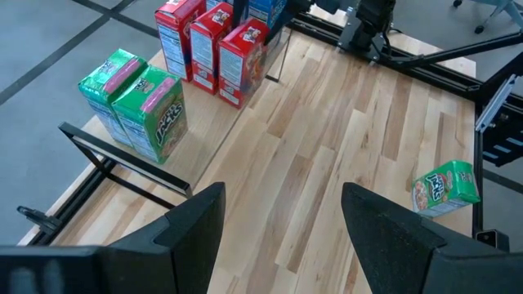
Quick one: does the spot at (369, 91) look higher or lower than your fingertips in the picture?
higher
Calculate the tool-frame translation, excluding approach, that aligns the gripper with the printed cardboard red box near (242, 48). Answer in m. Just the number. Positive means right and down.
[-0.039, -0.061]
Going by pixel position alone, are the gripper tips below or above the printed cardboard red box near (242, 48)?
below
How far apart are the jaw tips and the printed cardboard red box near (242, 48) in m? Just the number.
0.285
